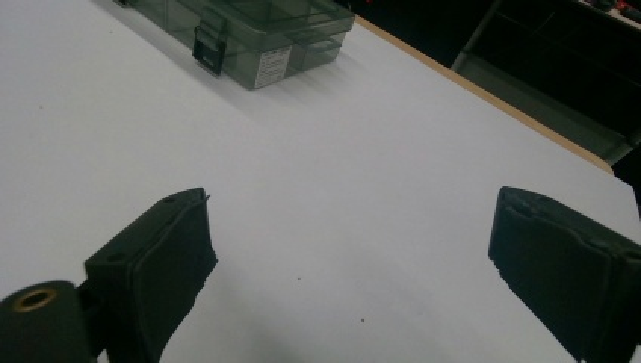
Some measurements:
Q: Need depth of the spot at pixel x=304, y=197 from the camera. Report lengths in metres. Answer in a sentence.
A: From where the picture was taken, the spot at pixel x=304, y=197 is about 0.192 metres away.
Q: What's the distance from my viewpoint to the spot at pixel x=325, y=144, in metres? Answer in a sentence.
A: From the look of it, the spot at pixel x=325, y=144 is 0.234 metres from the camera.
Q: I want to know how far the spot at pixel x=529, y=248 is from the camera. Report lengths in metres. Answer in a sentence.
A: In camera coordinates, the spot at pixel x=529, y=248 has a depth of 0.077 metres.
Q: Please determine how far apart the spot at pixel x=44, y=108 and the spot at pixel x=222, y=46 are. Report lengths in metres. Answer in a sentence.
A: The Euclidean distance from the spot at pixel x=44, y=108 to the spot at pixel x=222, y=46 measures 0.114 metres.
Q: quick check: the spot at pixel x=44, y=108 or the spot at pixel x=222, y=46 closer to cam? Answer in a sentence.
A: Looking at the spot at pixel x=44, y=108 and the spot at pixel x=222, y=46, the camera sits closer to the spot at pixel x=44, y=108.
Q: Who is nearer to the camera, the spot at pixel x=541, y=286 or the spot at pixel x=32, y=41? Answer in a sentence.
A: In this photo, of the spot at pixel x=541, y=286 and the spot at pixel x=32, y=41, the one closer to the camera is the spot at pixel x=541, y=286.
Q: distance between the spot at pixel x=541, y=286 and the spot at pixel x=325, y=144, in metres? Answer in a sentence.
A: The direct distance between the spot at pixel x=541, y=286 and the spot at pixel x=325, y=144 works out to 0.174 metres.
